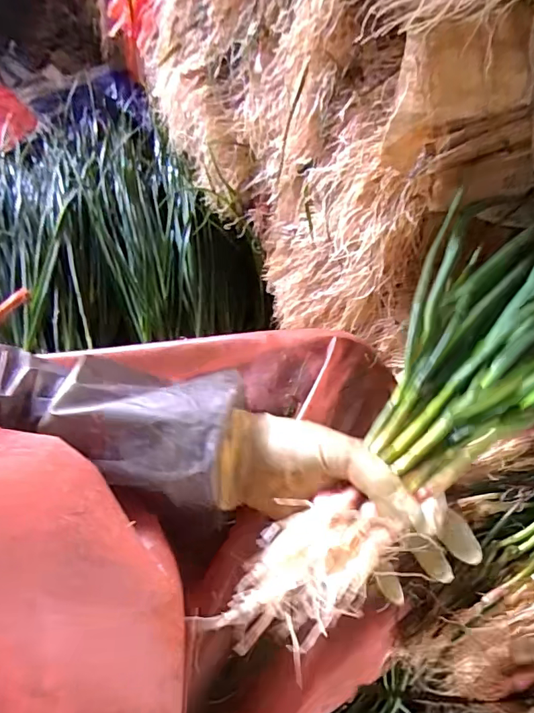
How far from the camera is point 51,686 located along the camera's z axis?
20.0cm

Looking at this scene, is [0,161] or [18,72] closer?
[0,161]

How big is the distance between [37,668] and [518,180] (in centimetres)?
49.9

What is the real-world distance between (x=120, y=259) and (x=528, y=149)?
529mm

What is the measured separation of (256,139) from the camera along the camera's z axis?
637mm

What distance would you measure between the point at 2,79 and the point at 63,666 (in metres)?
1.169

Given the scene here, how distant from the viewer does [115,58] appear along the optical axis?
1069mm

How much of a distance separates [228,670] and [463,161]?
17.78 inches

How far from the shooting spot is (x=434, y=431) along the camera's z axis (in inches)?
11.43

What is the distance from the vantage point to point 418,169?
0.430m

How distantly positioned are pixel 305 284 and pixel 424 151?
8.61 inches

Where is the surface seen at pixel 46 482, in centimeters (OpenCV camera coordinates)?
(-10.3, 6.3, 23.1)

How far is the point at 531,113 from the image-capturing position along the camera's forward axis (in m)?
0.429

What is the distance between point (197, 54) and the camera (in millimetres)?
675

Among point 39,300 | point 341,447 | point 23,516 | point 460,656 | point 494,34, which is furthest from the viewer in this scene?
point 39,300

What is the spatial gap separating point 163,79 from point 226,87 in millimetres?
163

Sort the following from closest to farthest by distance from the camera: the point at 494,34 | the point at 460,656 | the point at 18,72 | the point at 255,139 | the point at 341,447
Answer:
the point at 341,447
the point at 460,656
the point at 494,34
the point at 255,139
the point at 18,72

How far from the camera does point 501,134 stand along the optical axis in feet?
1.387

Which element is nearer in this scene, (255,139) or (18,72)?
(255,139)

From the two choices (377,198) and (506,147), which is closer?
(506,147)

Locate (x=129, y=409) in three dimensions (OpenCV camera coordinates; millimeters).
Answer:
(-82, 37, 303)

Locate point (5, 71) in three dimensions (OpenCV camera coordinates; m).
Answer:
(-0.488, -0.515, 1.099)

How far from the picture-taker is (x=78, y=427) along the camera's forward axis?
0.307m
